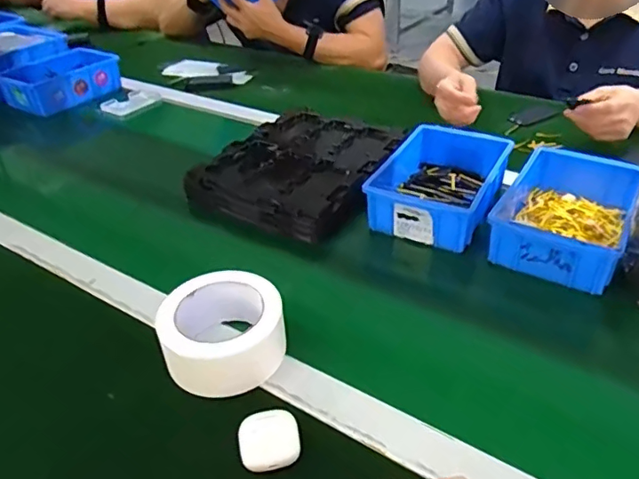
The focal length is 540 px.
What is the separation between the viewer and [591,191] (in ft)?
2.25

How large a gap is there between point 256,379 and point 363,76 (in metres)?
0.84

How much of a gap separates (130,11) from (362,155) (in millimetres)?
1157

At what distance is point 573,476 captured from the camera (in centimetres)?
76.9

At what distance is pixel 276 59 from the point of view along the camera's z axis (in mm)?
1246

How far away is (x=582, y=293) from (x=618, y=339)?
6.1 cm

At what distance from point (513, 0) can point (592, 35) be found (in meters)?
0.18

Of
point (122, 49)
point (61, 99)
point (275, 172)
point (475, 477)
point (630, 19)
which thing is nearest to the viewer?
point (475, 477)

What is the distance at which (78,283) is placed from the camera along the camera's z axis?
24.71 inches

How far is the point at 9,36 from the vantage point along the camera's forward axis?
116.5 cm

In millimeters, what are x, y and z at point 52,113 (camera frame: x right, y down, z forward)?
(-531, -251, 1081)

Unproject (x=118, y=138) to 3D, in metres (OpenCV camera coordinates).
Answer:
(-0.468, -0.236, 1.262)

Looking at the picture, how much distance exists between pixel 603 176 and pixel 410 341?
1.195 ft

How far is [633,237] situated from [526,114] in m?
0.45

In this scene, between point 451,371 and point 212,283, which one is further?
point 451,371

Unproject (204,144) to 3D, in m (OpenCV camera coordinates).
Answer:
(-0.306, -0.254, 1.440)

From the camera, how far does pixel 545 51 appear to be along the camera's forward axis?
104.1 centimetres

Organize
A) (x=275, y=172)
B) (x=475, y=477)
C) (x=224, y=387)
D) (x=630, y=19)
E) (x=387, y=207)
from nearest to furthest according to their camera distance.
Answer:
(x=475, y=477)
(x=224, y=387)
(x=387, y=207)
(x=275, y=172)
(x=630, y=19)

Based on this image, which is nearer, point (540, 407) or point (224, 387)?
point (224, 387)

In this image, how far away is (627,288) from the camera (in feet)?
1.82

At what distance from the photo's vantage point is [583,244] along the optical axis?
0.54m

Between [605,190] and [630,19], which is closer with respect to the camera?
[605,190]

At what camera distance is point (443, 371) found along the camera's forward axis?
83.3 centimetres
